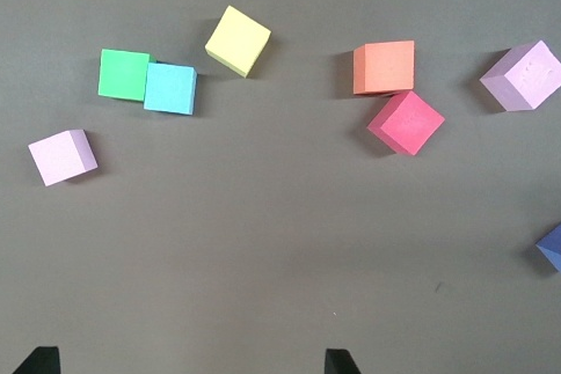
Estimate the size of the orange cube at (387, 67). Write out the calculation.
Real span ≈ 7.4 cm
Opposite edges: (354, 67), (413, 67)
Span in pixels = 413 - 354 = 59 px
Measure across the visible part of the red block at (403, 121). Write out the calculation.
Real span ≈ 7.3 cm
Opposite edges: (385, 105), (426, 140)
Span in pixels = √((426 - 385)² + (140 - 105)²) = 54 px
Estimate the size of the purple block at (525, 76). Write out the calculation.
Real span ≈ 8.0 cm
Opposite edges: (505, 54), (544, 98)
Span in pixels = √((544 - 505)² + (98 - 54)²) = 59 px
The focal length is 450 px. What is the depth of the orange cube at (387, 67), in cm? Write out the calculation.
Distance = focal length · real span / span in pixels = 450 · 7.4 / 59 = 56.4 cm
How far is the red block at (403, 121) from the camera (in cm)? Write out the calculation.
Distance = focal length · real span / span in pixels = 450 · 7.3 / 54 = 60.8 cm
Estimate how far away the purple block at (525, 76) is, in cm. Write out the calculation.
Distance = focal length · real span / span in pixels = 450 · 8.0 / 59 = 61.0 cm
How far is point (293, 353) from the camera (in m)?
0.711
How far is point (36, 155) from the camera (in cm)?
60.3
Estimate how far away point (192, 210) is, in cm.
67.3
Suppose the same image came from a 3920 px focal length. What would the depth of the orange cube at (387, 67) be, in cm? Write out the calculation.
Distance = focal length · real span / span in pixels = 3920 · 7.4 / 59 = 491.7 cm
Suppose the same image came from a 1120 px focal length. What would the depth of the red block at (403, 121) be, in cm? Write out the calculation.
Distance = focal length · real span / span in pixels = 1120 · 7.3 / 54 = 151.4 cm
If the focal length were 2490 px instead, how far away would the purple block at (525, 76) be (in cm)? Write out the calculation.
Distance = focal length · real span / span in pixels = 2490 · 8.0 / 59 = 337.6 cm
